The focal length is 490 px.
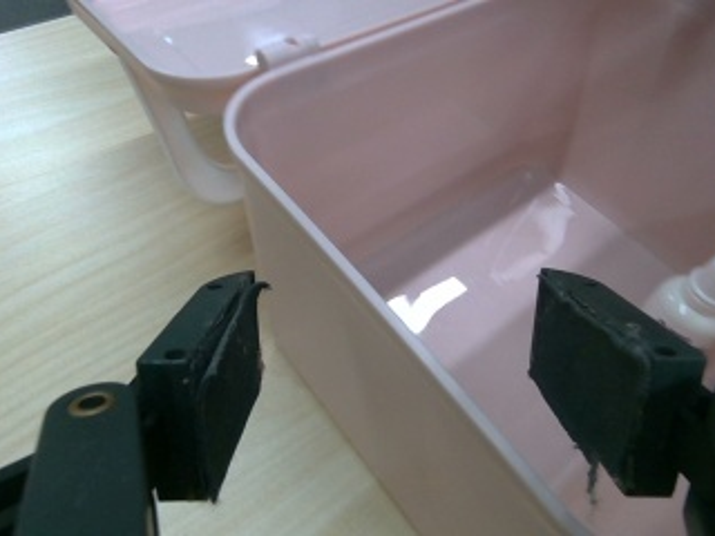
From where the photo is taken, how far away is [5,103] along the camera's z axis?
1.036ft

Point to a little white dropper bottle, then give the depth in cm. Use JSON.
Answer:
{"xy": [711, 293], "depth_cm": 22.8}

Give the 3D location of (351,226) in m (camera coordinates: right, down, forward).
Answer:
(-0.003, -0.020, 0.234)

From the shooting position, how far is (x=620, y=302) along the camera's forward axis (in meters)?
0.084

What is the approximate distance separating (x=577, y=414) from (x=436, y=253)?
0.188 meters

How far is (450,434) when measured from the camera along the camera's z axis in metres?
0.094

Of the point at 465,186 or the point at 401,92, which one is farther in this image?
the point at 465,186

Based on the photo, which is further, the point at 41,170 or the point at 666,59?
the point at 41,170

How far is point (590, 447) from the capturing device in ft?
0.269

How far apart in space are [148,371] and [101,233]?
0.226 meters

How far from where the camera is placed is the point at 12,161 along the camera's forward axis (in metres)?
0.288

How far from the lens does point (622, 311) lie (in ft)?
0.265

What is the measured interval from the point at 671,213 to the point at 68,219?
0.331m

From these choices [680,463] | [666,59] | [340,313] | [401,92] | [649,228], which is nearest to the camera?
[680,463]

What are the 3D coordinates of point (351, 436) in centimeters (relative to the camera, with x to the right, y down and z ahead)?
(-0.2, 6.9, 19.7)

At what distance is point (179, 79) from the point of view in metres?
0.160

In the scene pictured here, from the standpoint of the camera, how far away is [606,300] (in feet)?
0.280

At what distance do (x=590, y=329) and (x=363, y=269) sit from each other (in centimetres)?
18.3
